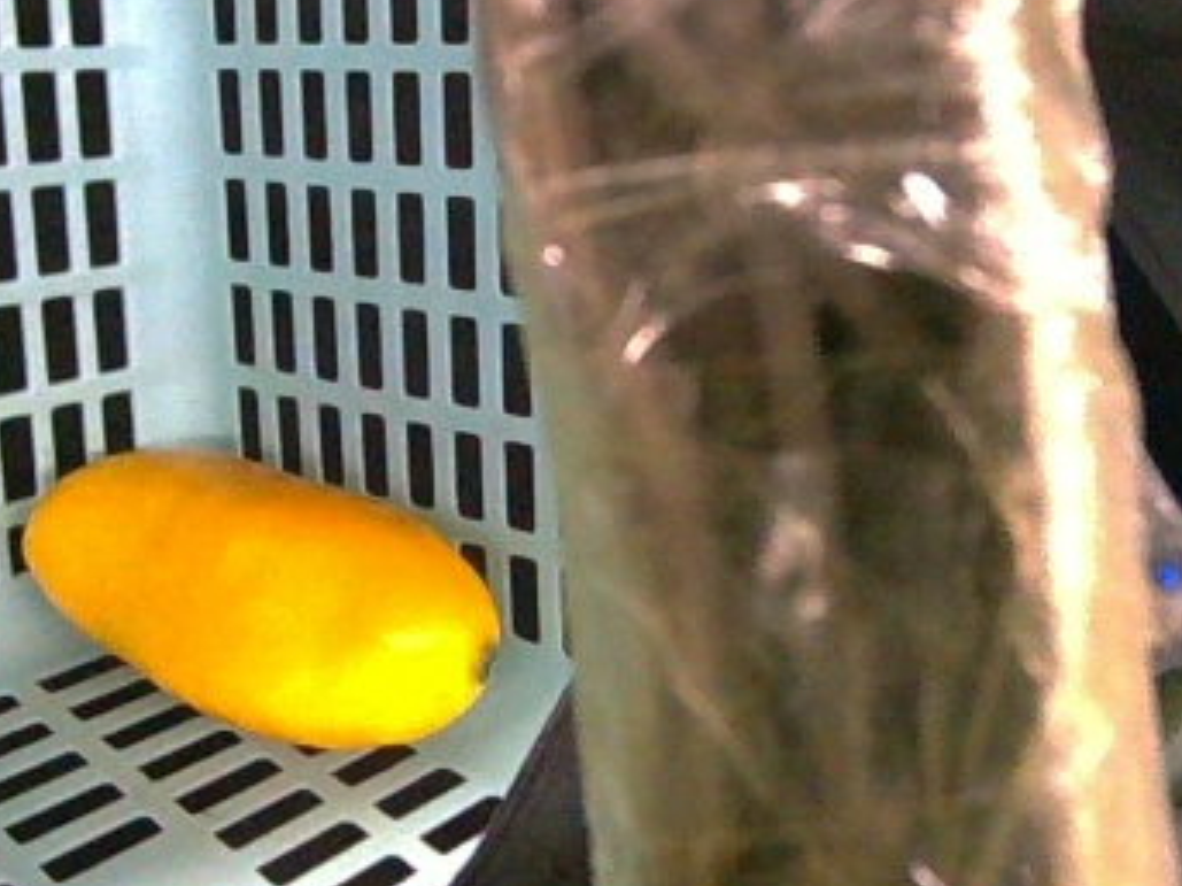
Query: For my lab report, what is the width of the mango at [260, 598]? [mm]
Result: 53mm
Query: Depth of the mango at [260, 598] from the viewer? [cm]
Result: 28.4cm
